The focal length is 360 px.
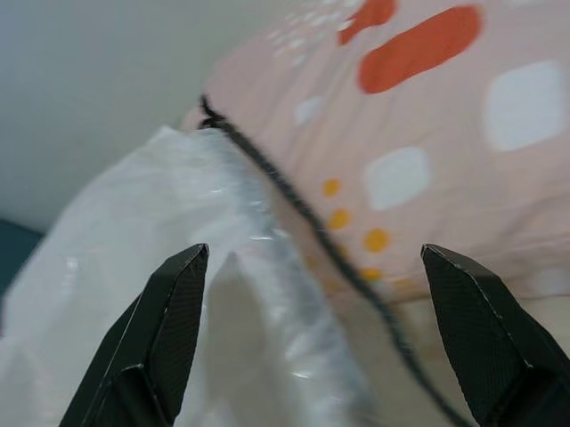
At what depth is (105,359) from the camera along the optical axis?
0.07 metres

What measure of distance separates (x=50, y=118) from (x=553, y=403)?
1.12 metres

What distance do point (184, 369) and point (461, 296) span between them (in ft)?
0.23

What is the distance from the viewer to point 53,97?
919 millimetres

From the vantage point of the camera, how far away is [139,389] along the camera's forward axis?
0.07m

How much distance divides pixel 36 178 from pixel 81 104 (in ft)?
0.73

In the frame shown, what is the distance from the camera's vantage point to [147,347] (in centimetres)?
7.0

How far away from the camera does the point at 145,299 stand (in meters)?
0.08

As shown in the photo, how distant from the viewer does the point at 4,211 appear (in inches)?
35.93

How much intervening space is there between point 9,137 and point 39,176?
129 millimetres

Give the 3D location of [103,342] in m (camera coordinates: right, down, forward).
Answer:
(-0.036, 0.027, 0.072)

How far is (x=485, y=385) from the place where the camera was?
0.08 metres

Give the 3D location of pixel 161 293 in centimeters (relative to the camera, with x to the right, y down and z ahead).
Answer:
(-2.8, 1.9, 8.1)

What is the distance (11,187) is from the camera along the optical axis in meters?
0.92

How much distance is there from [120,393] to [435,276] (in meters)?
0.09

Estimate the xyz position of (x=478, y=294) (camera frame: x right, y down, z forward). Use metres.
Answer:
(0.044, 0.019, 0.081)

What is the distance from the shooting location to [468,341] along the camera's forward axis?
8.5 cm
